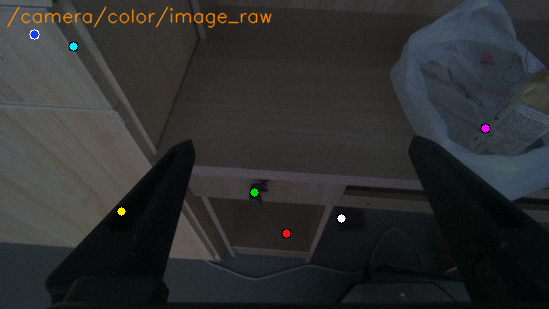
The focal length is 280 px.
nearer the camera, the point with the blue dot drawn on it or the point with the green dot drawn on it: The point with the blue dot drawn on it
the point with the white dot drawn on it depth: 1076 mm
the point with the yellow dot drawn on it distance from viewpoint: 88 mm
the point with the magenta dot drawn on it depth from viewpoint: 399 mm
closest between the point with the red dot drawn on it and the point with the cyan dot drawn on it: The point with the cyan dot drawn on it
